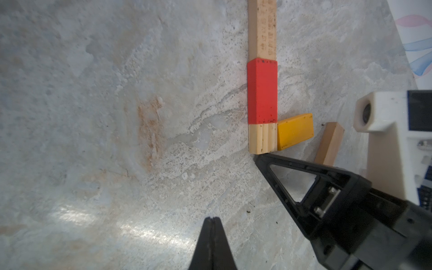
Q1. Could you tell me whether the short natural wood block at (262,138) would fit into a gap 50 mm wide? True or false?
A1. true

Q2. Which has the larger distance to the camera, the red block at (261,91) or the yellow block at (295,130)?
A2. the yellow block

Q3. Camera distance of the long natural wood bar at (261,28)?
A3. 147 mm

